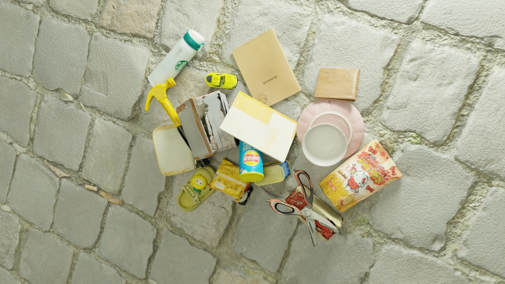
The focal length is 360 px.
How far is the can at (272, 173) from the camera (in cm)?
109.1
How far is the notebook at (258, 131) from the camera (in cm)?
104.3
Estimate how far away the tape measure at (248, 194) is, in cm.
116.0
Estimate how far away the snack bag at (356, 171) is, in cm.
102.8
